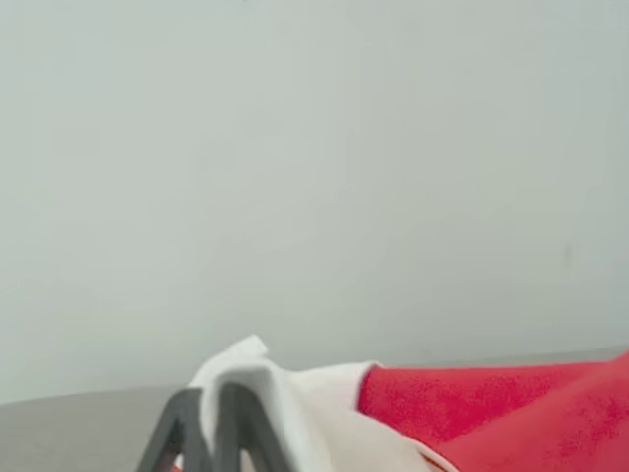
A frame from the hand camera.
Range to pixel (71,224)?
~70.2 centimeters

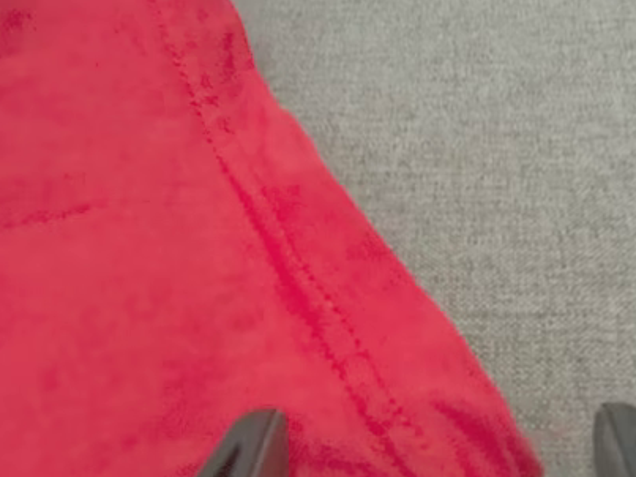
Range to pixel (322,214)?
~14.0 centimeters

